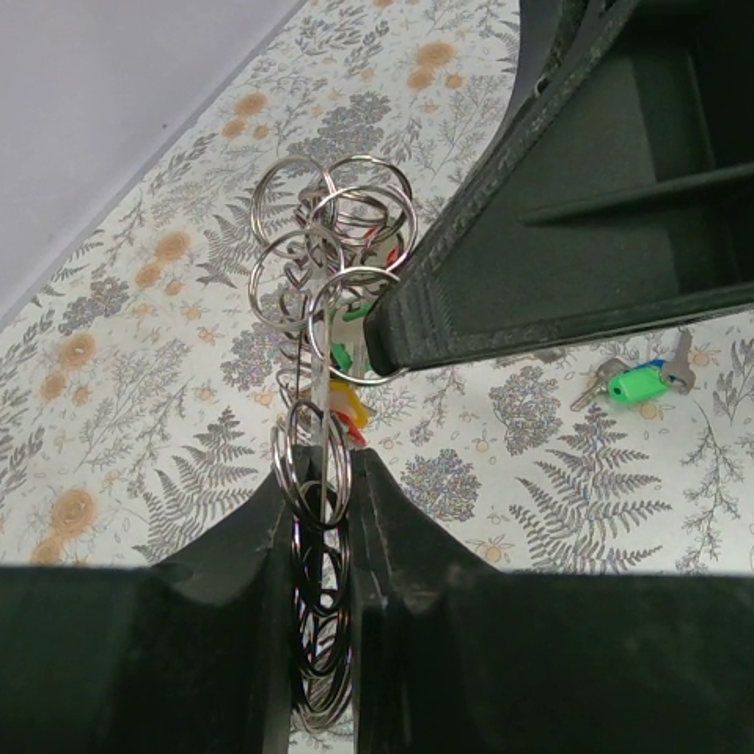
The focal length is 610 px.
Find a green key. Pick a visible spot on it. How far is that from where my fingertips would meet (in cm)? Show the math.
Where the fingertips would meet: at (324, 462), depth ≈ 14.9 cm
Green key: at (638, 385), depth ≈ 43.9 cm
Ahead = object depth - fingertip depth = 43.9 - 14.9 = 29.0 cm
Right of the fingertips ≈ 21.9 cm
Down from the fingertips ≈ -1.8 cm
Distance = sqrt(ahead^2 + right^2 + down^2) = sqrt(29.0^2 + 21.9^2 + (-1.8)^2) = 36.4 cm
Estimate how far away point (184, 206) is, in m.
0.67
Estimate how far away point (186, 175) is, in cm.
69.6
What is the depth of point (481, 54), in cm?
66.5
